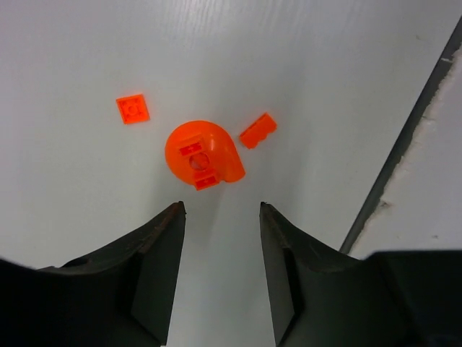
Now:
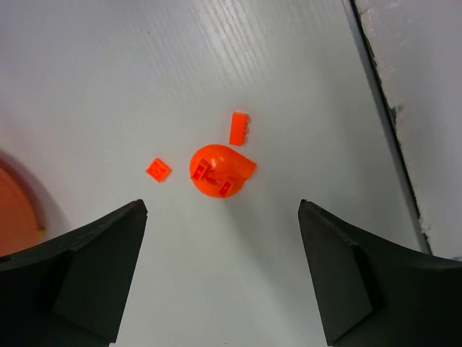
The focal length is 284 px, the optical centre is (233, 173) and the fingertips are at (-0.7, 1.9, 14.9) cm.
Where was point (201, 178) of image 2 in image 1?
[187, 156]
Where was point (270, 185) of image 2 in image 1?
[242, 198]
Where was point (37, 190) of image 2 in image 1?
out of view
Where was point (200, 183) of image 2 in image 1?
[178, 158]
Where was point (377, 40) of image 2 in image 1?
[418, 147]
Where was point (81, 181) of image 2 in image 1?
out of view
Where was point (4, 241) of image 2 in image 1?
out of view
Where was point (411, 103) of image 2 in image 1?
[397, 209]
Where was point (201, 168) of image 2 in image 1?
[197, 147]
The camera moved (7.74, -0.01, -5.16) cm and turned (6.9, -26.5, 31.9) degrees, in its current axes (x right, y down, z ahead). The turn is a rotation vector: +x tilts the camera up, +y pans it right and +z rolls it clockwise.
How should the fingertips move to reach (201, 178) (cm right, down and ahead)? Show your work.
In image 1: (187, 156)
Lens distortion: small
Without the rotation = (187, 156) rotated by (-6.9, 26.5, -31.9) degrees = (322, 180)
Parallax in x = 322 − 201 = 121 px
Pixels from centre = 322 − 233 = 89 px
Depth = (focal length × move right − pixels from centre × move ahead) ÷ parallax = (284 × 7.74 − 89 × (-5.16)) ÷ 121 = (2198.16 − (-459.24)) ÷ 121 = 2657.4 ÷ 121 = 22.0 cm
Right of the camera = (x − centre x) × depth ÷ focal length = (201 − 233) × 22.0 ÷ 284 = -2.5 cm
Down from the camera = (y − centre y) × depth ÷ focal length = (178 − 173) × 22.0 ÷ 284 = 0.4 cm
Offset = (right, down, depth) − fingertips = (-2.5, 0.4, 22.0) − (-0.7, 1.9, 14.9) = (-1.8, -1.5, 7.1) cm
Between the fingers? no
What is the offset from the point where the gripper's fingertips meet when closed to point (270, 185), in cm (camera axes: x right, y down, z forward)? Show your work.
In image 1: (242, 198)
Lens distortion: small
Without the rotation = (242, 198) rotated by (-6.9, 26.5, -31.9) degrees = (405, 188)
Parallax in x = 405 − 270 = 135 px
Pixels from centre = 405 − 233 = 172 px
Depth = (focal length × move right − pixels from centre × move ahead) ÷ parallax = (284 × 7.74 − 172 × (-5.16)) ÷ 135 = (2198.16 − (-887.52)) ÷ 135 = 3085.68 ÷ 135 = 22.9 cm
Right of the camera = (x − centre x) × depth ÷ focal length = (270 − 233) × 22.9 ÷ 284 = 3.0 cm
Down from the camera = (y − centre y) × depth ÷ focal length = (185 − 173) × 22.9 ÷ 284 = 1.0 cm
Offset = (right, down, depth) − fingertips = (3.0, 1.0, 22.9) − (-0.7, 1.9, 14.9) = (3.7, -0.9, 8.0) cm
Between the fingers? no
